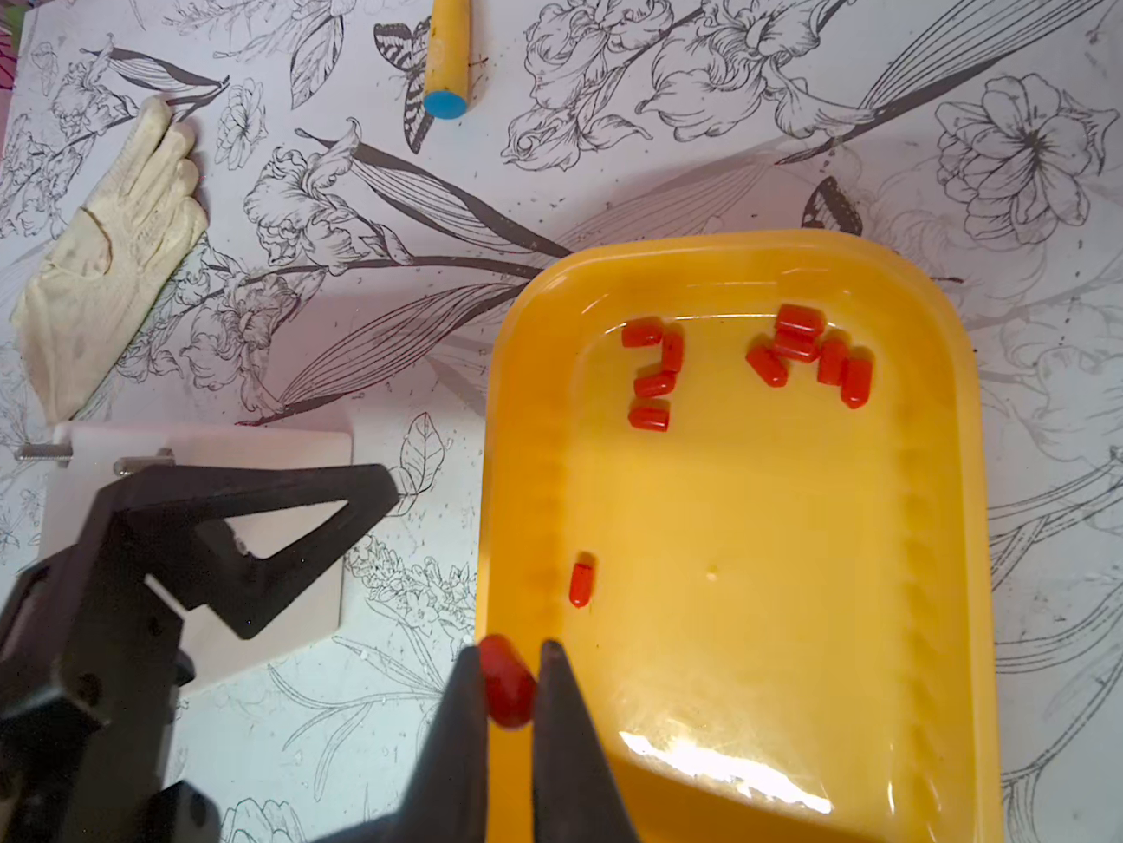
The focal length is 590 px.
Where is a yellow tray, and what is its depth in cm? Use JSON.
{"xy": [956, 467], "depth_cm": 17.7}
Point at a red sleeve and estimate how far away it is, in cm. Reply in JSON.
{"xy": [506, 684], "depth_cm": 8.5}
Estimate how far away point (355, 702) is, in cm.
33.3
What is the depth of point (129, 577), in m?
0.169
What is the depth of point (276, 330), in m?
0.396
